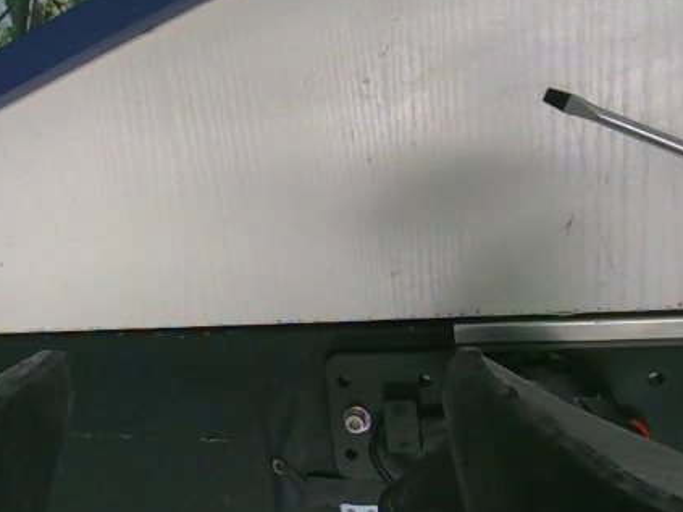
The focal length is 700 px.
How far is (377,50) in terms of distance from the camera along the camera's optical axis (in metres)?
0.31

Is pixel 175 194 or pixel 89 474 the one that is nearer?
pixel 175 194

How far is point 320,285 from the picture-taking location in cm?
34.3

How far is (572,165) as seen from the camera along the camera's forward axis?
312mm

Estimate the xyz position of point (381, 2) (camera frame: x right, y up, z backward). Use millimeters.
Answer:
(16, 109, -306)

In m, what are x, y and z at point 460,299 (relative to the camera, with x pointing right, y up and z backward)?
(0.054, -0.020, -0.334)

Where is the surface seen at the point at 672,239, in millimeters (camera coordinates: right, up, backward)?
(138, 7, -313)

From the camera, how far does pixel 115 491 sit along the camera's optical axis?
39.5 cm

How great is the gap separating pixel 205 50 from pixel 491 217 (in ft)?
0.50

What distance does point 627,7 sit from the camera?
11.54 inches

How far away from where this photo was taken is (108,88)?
0.34m

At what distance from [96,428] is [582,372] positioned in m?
0.26

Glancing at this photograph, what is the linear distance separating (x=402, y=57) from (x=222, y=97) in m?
0.09

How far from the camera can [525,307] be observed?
33.0 cm

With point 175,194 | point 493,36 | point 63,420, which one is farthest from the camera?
point 175,194

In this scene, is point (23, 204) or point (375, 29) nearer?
point (375, 29)

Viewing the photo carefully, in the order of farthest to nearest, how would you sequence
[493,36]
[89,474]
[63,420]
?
[89,474], [493,36], [63,420]

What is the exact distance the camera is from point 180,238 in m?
0.35

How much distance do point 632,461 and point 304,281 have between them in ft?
0.86

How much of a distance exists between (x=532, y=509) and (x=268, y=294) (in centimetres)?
25.3

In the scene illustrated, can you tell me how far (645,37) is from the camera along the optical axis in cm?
29.5

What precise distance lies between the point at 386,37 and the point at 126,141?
13.6 centimetres
